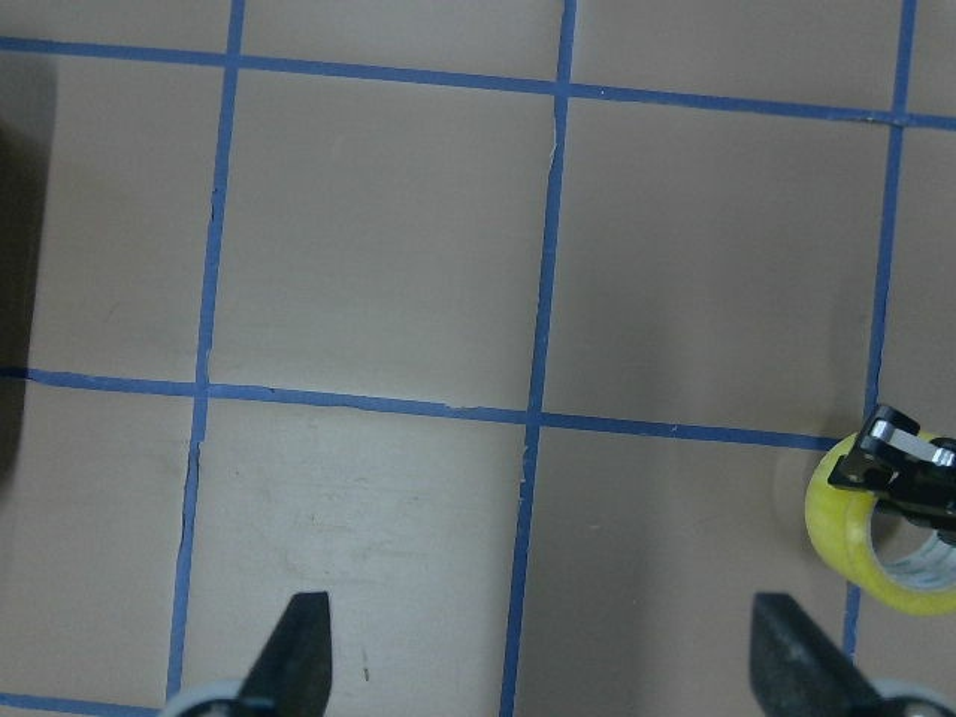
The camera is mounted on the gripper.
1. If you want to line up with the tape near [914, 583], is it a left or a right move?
Right
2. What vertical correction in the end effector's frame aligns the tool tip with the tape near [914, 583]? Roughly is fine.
Down 0.11 metres
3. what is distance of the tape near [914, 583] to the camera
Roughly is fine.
0.42 metres
